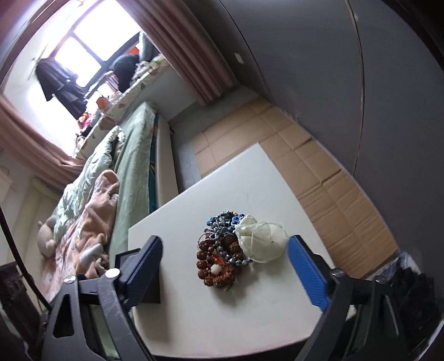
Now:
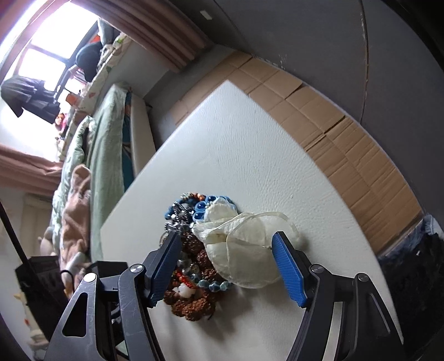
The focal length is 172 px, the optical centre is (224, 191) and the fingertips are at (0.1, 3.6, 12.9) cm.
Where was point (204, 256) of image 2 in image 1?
[234, 245]
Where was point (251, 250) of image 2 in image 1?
[262, 241]
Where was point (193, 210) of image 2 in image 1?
[230, 221]
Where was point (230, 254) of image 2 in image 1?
[252, 241]
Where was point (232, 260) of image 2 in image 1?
[253, 244]
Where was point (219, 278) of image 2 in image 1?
[242, 258]
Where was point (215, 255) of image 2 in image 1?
[244, 241]
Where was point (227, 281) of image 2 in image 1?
[247, 259]
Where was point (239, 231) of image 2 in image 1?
[258, 230]
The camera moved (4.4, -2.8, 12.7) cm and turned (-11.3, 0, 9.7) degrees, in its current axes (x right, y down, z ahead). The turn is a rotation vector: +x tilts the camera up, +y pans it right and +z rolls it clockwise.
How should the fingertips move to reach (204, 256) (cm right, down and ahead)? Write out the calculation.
Same point in image 1: (234, 245)
Lens distortion: small
Corrected for the turn = (234, 245) rotated by (11.3, 0, -9.7) degrees = (239, 207)
Parallax in y = 207 - 256 = -49 px
Pixels from centre = 207 - 191 = 16 px
Depth = (focal length × move down - pixels from centre × move ahead) / parallax = (172 × (-2.8) - 16 × 12.7) / (-49) = (-481.6 - 203.2) / (-49) = -684.8 / (-49) = 14.0 cm
Right of the camera ≈ -1.8 cm
Down from the camera ≈ 5.6 cm
Offset = (right, down, depth) - fingertips = (-1.8, 5.6, 14.0) - (0.1, 3.6, 12.9) = (-1.9, 2.0, 1.1) cm
Between the fingers? no
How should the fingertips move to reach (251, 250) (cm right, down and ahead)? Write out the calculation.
Same point in image 1: (262, 241)
Lens distortion: small
Corrected for the turn = (262, 241) rotated by (11.3, 0, -9.7) degrees = (266, 199)
Parallax in y = 199 - 250 = -51 px
Pixels from centre = 199 - 191 = 8 px
Depth = (focal length × move down - pixels from centre × move ahead) / parallax = (172 × (-2.8) - 8 × 12.7) / (-51) = (-481.6 - 101.6) / (-51) = -583.2 / (-51) = 11.4 cm
Right of the camera ≈ 1.9 cm
Down from the camera ≈ 4.2 cm
Offset = (right, down, depth) - fingertips = (1.9, 4.2, 11.4) - (0.1, 3.6, 12.9) = (1.8, 0.6, -1.5) cm
Between the fingers? yes
